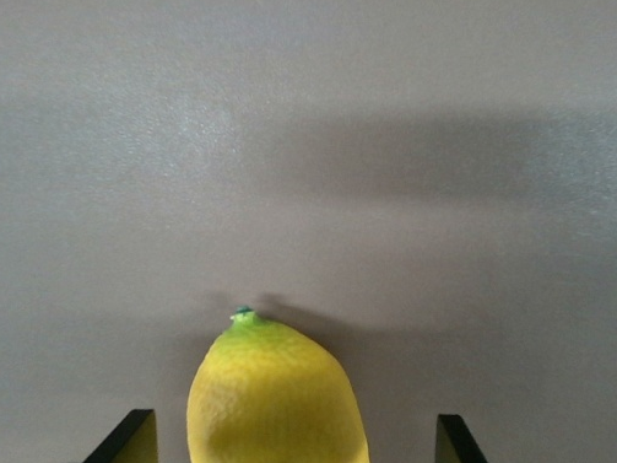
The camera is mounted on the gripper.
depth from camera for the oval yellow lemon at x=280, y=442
about 0.145 m

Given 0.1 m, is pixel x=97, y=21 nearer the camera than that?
no

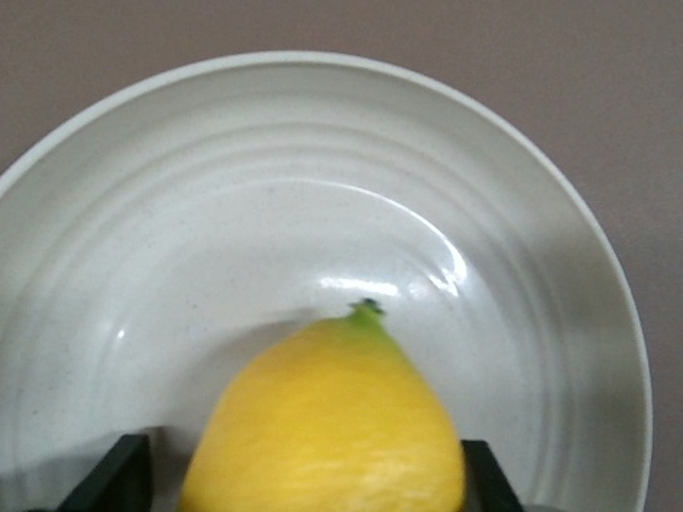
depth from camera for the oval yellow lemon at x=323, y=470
about 0.112 m

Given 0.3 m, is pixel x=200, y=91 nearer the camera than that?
yes

